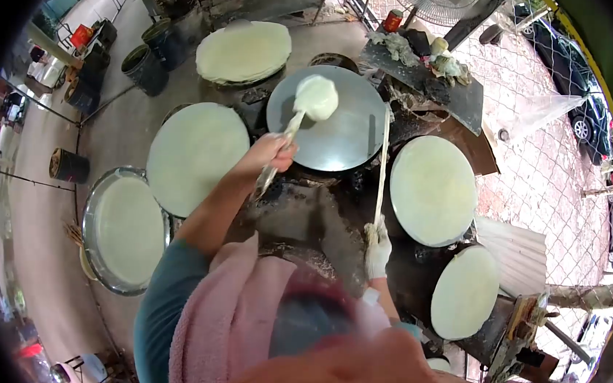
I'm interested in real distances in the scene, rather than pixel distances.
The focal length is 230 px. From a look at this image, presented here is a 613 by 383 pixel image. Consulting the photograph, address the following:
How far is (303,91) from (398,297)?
3.122 ft

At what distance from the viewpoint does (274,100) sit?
2.189 ft

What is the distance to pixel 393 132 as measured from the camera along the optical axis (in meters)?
0.999

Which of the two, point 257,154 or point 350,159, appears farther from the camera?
point 350,159

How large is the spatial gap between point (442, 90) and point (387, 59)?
25.2 centimetres

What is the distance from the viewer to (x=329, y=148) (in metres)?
0.668

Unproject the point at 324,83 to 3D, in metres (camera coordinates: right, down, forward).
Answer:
(0.040, -0.252, 0.480)

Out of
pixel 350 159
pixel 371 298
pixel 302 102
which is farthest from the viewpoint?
pixel 350 159

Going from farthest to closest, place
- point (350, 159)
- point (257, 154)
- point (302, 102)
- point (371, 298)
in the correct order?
point (350, 159) > point (302, 102) > point (257, 154) > point (371, 298)

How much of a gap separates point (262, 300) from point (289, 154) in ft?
0.857

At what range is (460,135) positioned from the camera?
1.335 metres

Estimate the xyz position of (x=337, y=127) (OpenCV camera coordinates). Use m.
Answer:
(0.092, -0.195, 0.665)

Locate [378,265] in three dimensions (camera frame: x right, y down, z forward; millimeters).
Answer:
(183, 187, 528)

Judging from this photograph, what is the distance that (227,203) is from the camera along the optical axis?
0.391 meters

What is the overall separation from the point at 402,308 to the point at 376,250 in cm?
60.0

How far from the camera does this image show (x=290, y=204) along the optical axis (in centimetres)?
139.1

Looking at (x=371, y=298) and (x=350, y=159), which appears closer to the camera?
(x=371, y=298)

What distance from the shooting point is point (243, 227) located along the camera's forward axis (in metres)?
1.414

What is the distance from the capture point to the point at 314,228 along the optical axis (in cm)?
138.1

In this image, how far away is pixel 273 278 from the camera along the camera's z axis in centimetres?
30.8

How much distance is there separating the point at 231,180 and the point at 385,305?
17.77 inches

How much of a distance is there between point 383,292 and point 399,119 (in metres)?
0.751
